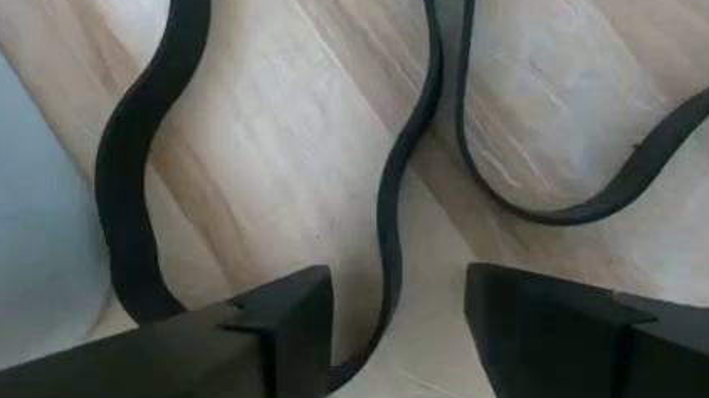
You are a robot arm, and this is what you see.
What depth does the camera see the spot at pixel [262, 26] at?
10.6 cm
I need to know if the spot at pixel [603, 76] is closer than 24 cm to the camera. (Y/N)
Y
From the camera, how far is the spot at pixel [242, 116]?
10.9 cm
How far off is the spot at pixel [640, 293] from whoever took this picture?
10.0 cm
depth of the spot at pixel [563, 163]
10.0 cm
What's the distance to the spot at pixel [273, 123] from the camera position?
10.8 cm
